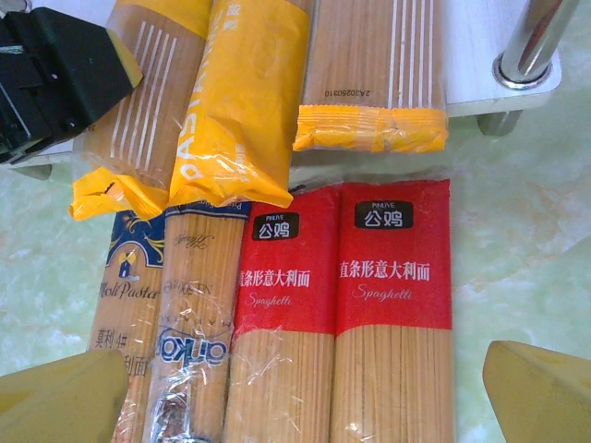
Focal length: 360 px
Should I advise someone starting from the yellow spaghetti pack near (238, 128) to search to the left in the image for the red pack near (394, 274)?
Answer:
no
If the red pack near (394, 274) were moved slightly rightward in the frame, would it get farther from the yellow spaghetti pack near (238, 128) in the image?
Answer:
yes
